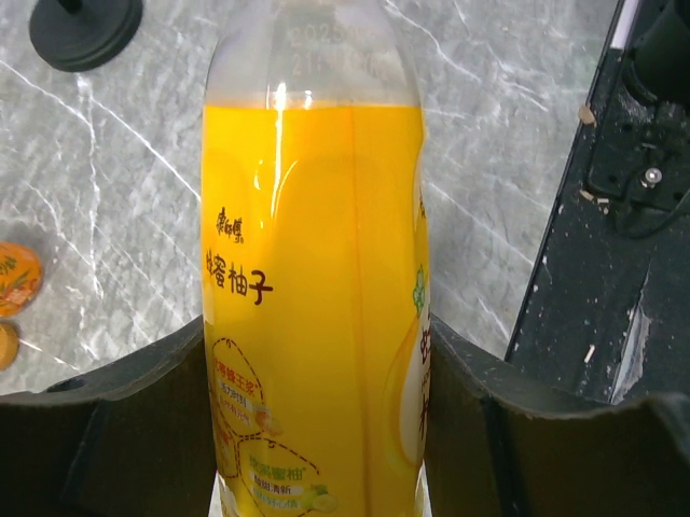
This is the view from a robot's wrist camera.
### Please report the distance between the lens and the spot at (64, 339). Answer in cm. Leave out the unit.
33.4

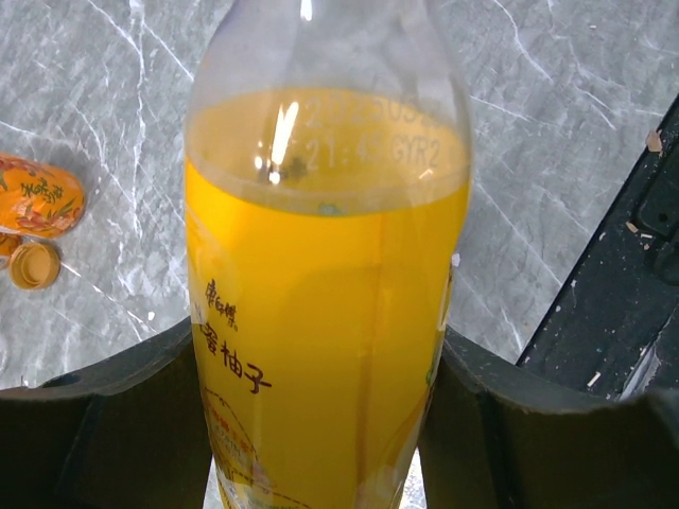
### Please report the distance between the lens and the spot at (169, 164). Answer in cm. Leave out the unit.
35.0

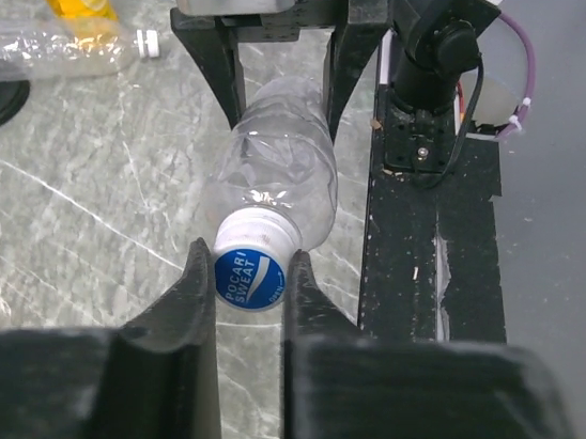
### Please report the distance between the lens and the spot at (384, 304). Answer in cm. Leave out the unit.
35.9

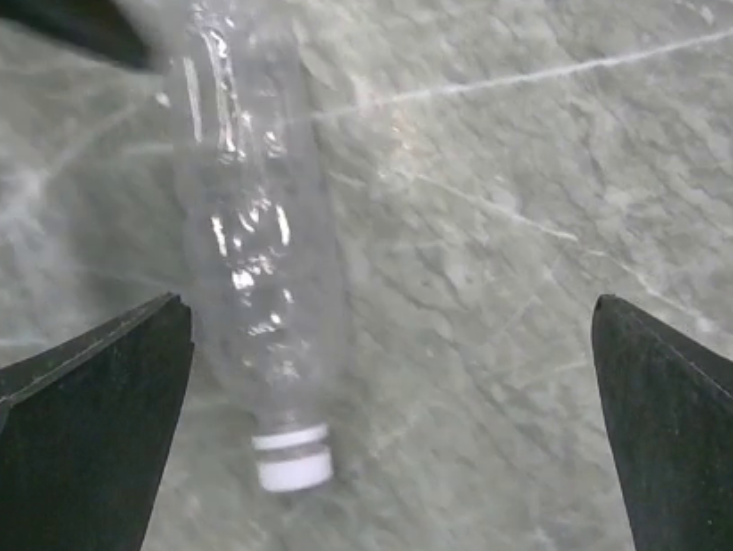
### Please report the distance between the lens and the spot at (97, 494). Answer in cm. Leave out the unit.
11.2

